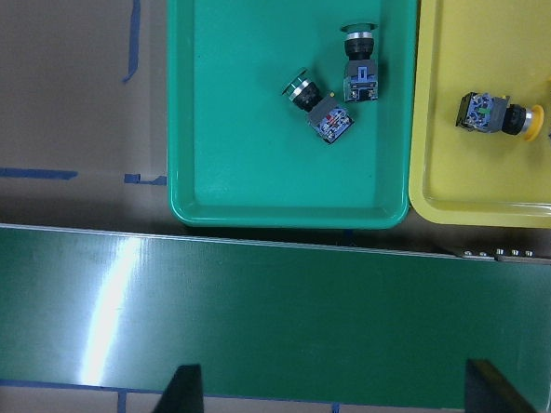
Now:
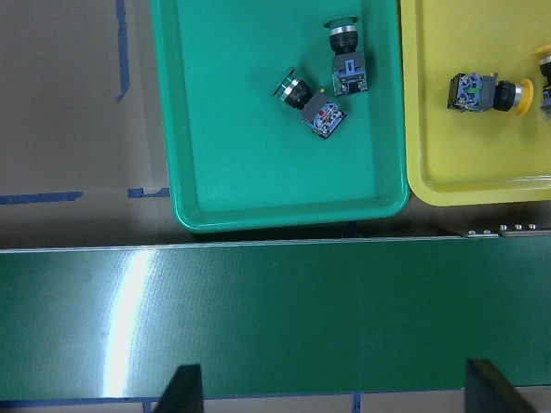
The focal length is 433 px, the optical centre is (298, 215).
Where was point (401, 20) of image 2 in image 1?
[418, 32]
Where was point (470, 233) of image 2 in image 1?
[466, 254]
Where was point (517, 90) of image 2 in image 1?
[528, 115]
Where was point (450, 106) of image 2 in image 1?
[458, 124]
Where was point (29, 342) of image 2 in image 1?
[7, 320]
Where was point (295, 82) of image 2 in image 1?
[305, 83]
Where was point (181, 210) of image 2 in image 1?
[176, 201]
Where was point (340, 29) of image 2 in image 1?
[356, 34]
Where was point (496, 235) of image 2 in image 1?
[492, 259]
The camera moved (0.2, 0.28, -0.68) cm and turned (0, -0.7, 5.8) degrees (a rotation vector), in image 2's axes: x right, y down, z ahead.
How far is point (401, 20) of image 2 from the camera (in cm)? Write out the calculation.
In image 1: (418, 32)
Lens distortion: small
Corrected for the turn = (418, 32) rotated by (0, 0.7, -5.8) degrees = (405, 20)
Parallax in x = 405 - 401 = 4 px, too small to triangulate
Depth by eye ≈ 44.0 cm
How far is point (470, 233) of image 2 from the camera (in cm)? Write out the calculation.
In image 1: (466, 254)
Lens distortion: small
Corrected for the turn = (466, 254) rotated by (0, 0.7, -5.8) degrees = (475, 237)
Parallax in x = 475 - 470 = 5 px, too small to triangulate
Depth by eye ≈ 42.1 cm
